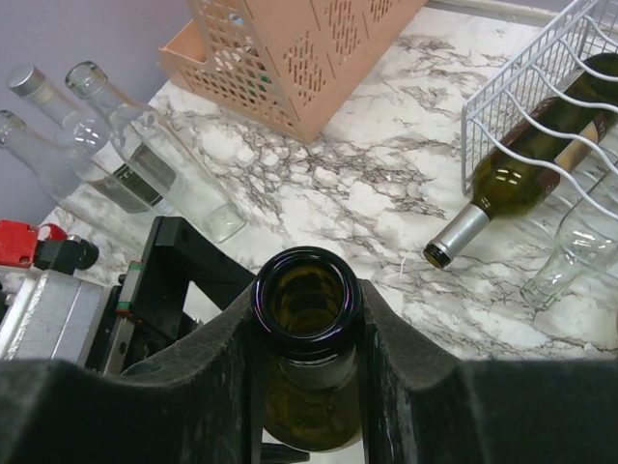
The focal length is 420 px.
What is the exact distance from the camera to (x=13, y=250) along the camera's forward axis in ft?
0.581

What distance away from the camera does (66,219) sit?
0.660 meters

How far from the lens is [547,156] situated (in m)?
0.391

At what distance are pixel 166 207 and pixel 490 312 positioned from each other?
16.52 inches

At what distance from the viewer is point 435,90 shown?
564 millimetres

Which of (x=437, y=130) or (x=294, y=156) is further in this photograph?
(x=294, y=156)

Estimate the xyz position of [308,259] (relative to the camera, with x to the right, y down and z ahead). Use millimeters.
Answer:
(0, 8, 123)

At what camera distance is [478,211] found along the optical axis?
0.405 metres

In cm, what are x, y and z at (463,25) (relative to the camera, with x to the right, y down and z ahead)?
(22.9, -30.4, 60.4)

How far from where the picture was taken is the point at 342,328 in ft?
0.371

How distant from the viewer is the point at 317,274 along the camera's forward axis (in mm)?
127

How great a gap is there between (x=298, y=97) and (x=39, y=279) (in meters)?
0.411

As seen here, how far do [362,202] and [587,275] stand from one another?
0.252 meters

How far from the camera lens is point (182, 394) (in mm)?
61

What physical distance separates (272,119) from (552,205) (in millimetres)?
373

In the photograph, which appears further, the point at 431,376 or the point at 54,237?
the point at 54,237

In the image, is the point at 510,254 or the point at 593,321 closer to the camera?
the point at 593,321
